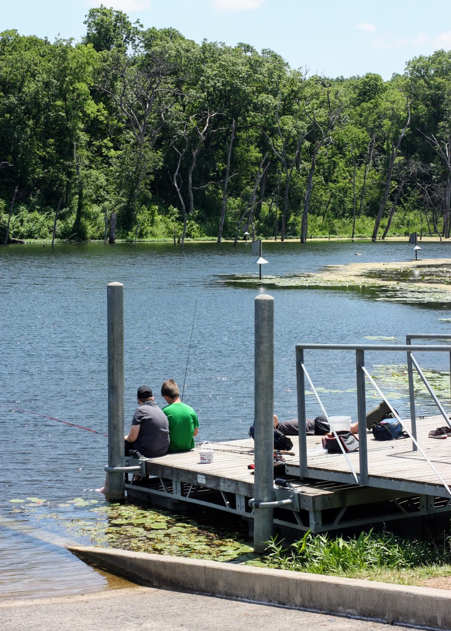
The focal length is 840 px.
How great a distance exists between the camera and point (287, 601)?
550 centimetres

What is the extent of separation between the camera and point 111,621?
5395mm

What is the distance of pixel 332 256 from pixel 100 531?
2299 inches

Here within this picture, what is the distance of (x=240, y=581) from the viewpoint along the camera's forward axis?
5.76 m

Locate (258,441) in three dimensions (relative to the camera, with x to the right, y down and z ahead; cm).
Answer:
(29, 111, 741)

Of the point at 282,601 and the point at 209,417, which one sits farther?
the point at 209,417

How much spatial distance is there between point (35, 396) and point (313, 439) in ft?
27.9

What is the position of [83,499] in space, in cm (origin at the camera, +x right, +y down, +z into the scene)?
(-170, 220, 1012)

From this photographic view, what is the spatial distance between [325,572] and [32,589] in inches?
102

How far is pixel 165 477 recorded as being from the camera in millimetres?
9219

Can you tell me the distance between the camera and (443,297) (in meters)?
34.2

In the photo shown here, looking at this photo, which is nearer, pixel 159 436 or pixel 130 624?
pixel 130 624

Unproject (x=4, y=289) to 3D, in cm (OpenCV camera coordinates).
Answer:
(-1042, -125, 3978)

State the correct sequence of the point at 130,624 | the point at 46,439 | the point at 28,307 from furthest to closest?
the point at 28,307 > the point at 46,439 > the point at 130,624

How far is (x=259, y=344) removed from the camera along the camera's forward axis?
7258mm

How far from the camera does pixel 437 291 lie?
36.6 m

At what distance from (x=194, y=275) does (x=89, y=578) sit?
4179 cm

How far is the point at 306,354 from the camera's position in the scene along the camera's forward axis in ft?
68.1

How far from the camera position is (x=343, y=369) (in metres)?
19.0

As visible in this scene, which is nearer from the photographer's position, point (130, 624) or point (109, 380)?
point (130, 624)

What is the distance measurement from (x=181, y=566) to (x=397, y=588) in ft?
6.17

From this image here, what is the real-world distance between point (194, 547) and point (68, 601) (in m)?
2.20

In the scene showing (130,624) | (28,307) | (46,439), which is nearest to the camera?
(130,624)
